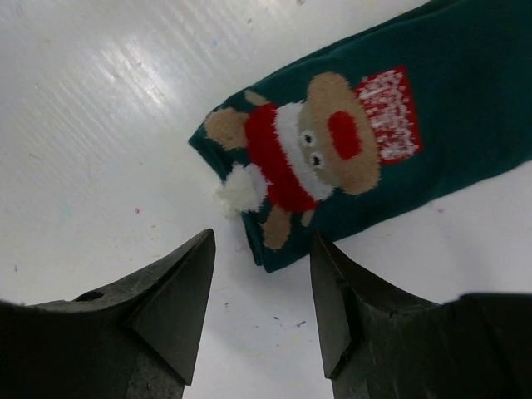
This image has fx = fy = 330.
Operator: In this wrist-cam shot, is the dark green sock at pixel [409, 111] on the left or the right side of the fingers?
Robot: Right.
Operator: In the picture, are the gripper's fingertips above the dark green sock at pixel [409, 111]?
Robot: No.
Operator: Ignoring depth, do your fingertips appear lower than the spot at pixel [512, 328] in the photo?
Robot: No.
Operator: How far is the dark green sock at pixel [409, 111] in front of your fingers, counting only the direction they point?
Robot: 1.6 in.
